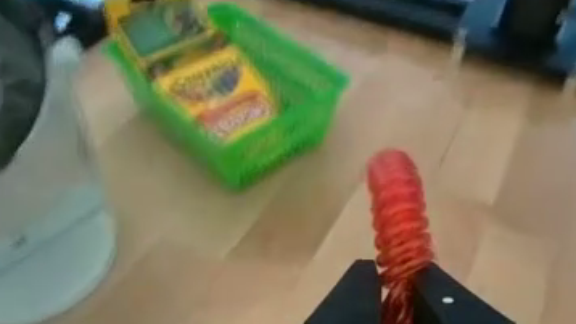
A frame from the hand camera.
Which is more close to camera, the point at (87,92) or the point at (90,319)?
the point at (90,319)
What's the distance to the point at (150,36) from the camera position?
40.1 centimetres
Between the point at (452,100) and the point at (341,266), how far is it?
20.2 centimetres
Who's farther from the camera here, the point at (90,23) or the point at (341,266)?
the point at (90,23)
